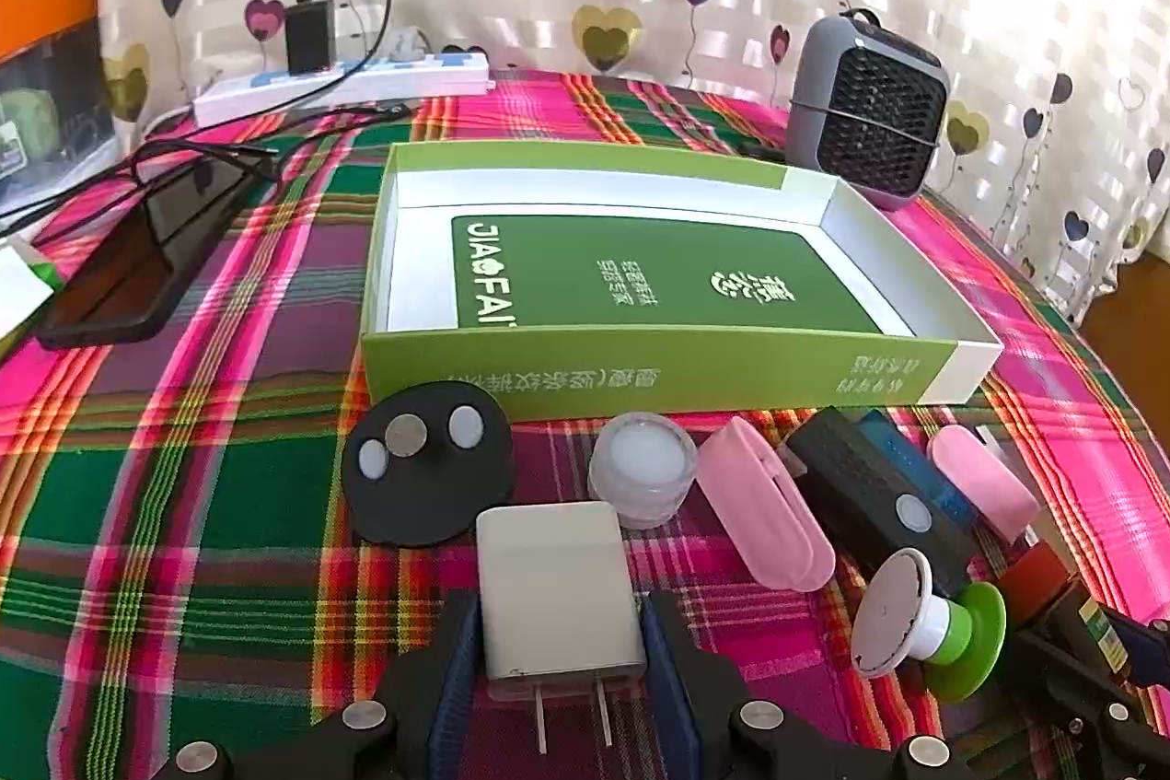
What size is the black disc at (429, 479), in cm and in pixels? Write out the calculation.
Physical size ~ 4.0 cm
Edges: (417, 384), (438, 545)
Size in pixels = sqrt((438 - 417)**2 + (545 - 384)**2) = 162 px
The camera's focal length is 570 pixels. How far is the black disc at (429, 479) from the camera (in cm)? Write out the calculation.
Depth = focal length * physical size / size in pixels = 570 * 4.0 / 162 = 14.1 cm
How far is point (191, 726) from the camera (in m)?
0.100
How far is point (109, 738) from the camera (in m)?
0.093
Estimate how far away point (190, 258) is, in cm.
19.9
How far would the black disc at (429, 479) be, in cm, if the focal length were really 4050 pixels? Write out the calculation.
Depth = focal length * physical size / size in pixels = 4050 * 4.0 / 162 = 100.0 cm
